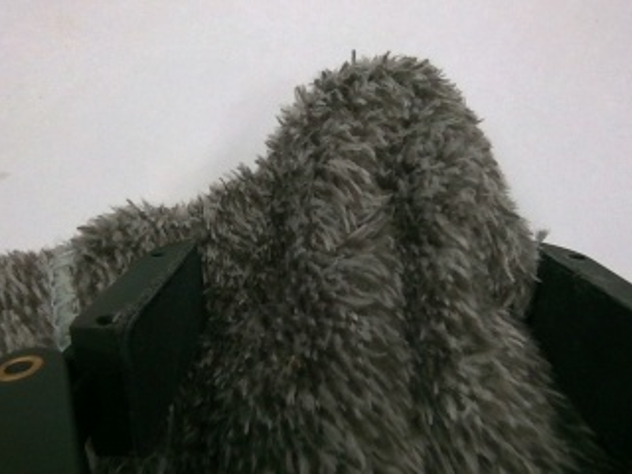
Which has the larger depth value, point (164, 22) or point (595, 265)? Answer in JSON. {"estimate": "point (164, 22)"}
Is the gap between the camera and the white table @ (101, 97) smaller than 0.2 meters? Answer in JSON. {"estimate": true}
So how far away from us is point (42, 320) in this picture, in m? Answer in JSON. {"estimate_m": 0.091}
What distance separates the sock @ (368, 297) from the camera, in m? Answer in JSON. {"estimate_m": 0.082}
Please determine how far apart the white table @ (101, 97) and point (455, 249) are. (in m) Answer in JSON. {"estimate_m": 0.127}
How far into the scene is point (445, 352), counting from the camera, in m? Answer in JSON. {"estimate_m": 0.077}
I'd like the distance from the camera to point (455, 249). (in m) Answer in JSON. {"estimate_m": 0.083}
